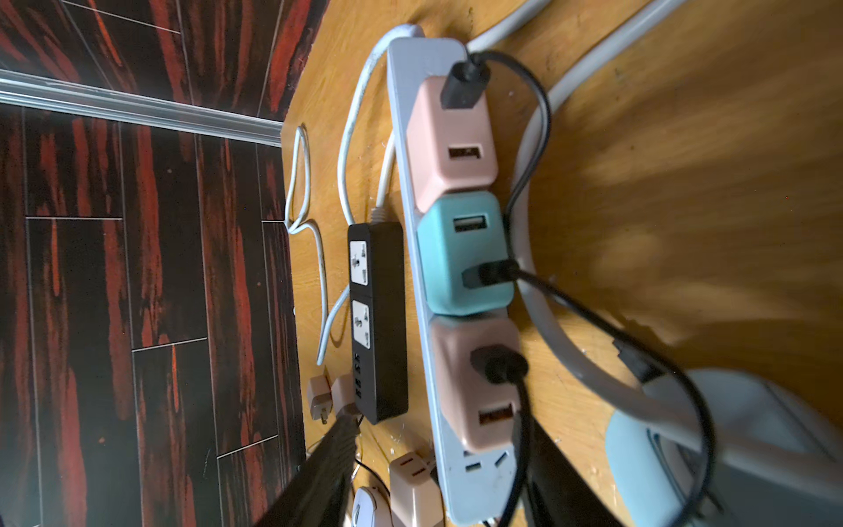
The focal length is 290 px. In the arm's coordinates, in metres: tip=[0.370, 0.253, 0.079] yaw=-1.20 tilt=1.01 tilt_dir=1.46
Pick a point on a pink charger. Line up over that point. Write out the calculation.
Pink charger: pixel (474, 402)
Where the gripper would land: (456, 425)
Offset right in the image ≈ 0.005 m
Offset up in the image ≈ 0.009 m
Image right, in the arm's axes = (cos(yaw), sin(yaw)) = (cos(-1.20), sin(-1.20)) = (0.362, -0.932)
Image up, in the arm's axes = (-sin(yaw), cos(yaw)) = (0.932, 0.362)
Move = offset right × image right + offset up × image up = 0.005 × (0.362, -0.932) + 0.009 × (0.932, 0.362) = (0.010, -0.001) m
Goal = tip + move = (0.370, 0.253) + (0.010, -0.001) = (0.380, 0.252) m
Distance to move = √(0.010² + (-0.001)²) = 0.010 m
Lined up before moving (within 0.02 m)? 0.010 < 0.02, so yes
